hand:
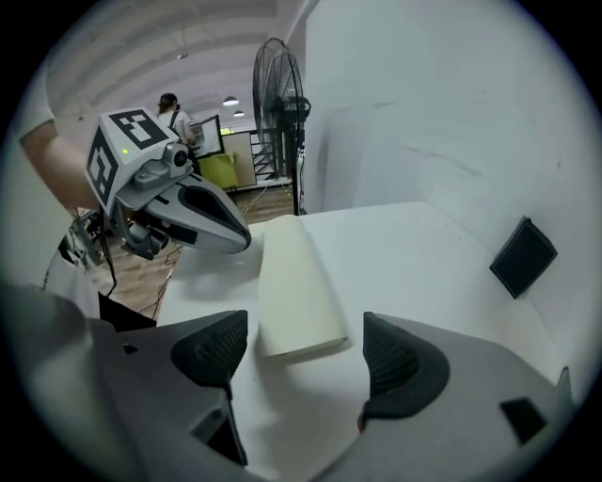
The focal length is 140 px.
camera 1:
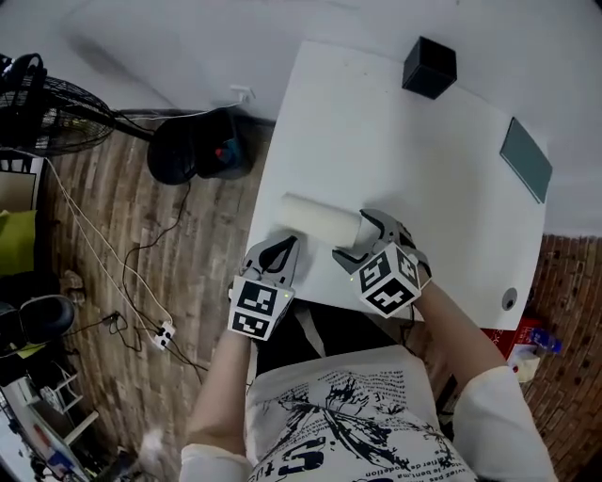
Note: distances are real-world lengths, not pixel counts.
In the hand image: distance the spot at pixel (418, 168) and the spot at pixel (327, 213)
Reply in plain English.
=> The distance from the spot at pixel (418, 168) to the spot at pixel (327, 213) is 37 centimetres.
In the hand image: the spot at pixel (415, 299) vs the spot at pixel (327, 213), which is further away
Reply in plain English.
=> Given the spot at pixel (415, 299) and the spot at pixel (327, 213), the farther one from the lens is the spot at pixel (327, 213).
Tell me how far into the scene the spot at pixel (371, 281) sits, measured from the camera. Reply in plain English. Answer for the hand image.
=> Relative to the camera, the spot at pixel (371, 281) sits at a depth of 16 centimetres.
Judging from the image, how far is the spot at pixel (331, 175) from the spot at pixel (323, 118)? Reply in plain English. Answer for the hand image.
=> The distance from the spot at pixel (331, 175) to the spot at pixel (323, 118) is 43 centimetres.
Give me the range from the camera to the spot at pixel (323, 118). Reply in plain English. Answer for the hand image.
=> The distance from the camera to the spot at pixel (323, 118) comes out to 81 centimetres.
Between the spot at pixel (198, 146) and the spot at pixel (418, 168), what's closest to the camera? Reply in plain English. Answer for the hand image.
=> Comparing the spot at pixel (198, 146) and the spot at pixel (418, 168), the smaller distance from the camera belongs to the spot at pixel (418, 168).
